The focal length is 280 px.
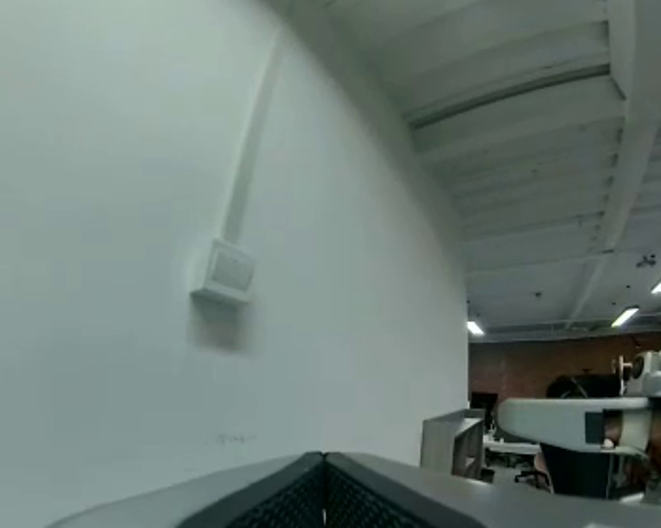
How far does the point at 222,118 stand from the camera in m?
0.534

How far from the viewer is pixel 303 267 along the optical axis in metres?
0.645

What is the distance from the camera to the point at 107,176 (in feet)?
1.126

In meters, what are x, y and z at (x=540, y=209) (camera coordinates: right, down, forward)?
(1.952, -0.578, 2.369)

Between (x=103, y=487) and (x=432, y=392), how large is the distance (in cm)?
133.6

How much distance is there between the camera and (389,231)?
1.086m

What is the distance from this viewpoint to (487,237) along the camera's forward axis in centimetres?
298.3

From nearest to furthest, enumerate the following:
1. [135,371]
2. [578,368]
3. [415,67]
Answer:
[135,371]
[415,67]
[578,368]

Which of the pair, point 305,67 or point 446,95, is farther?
point 446,95

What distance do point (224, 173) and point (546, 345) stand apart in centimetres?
729.0

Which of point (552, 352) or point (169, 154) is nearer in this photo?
point (169, 154)

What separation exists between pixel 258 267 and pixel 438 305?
1.245 meters

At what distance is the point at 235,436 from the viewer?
1.349 ft

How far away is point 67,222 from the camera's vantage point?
0.291m

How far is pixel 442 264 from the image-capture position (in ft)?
5.653

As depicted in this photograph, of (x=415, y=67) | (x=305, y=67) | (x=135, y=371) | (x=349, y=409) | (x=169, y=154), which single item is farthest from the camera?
(x=415, y=67)

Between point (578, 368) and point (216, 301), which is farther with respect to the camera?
point (578, 368)

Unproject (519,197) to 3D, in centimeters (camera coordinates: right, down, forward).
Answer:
(165.1, -63.2, 228.4)

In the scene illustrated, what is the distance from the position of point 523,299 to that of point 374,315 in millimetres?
5119

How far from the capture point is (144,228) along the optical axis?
377mm

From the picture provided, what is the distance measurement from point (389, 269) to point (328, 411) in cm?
57.5

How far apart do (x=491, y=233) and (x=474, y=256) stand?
0.518m

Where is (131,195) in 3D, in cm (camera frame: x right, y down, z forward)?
(-28.5, -10.8, 36.9)
